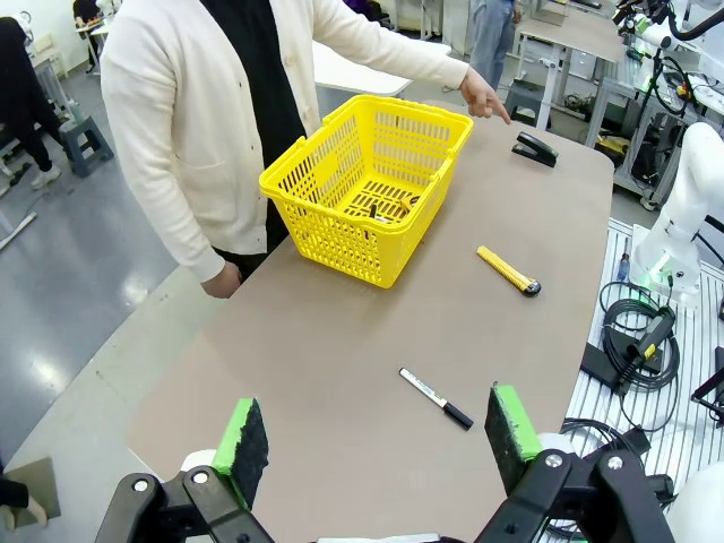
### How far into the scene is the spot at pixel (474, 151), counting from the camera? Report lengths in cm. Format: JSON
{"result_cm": 98}

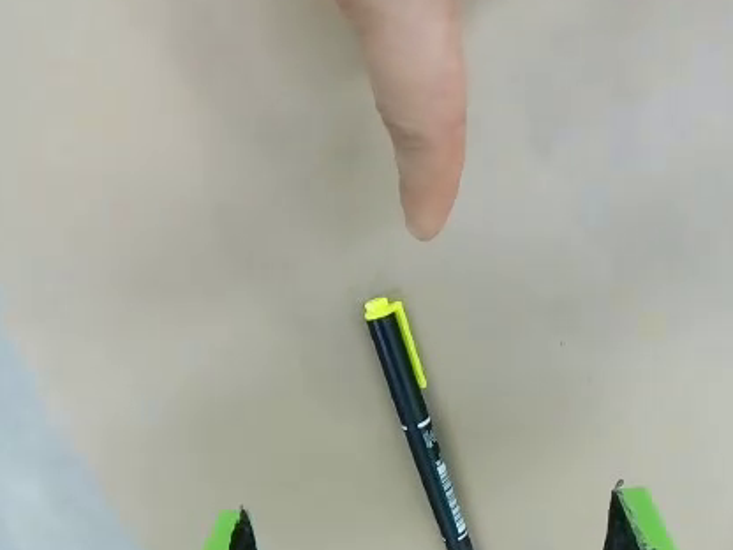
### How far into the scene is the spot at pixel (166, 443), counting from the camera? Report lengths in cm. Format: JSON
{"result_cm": 25}

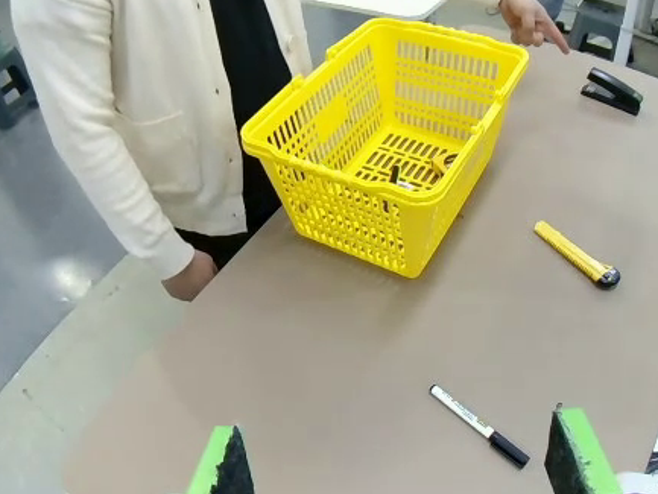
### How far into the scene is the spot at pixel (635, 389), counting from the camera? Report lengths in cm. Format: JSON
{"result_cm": 56}

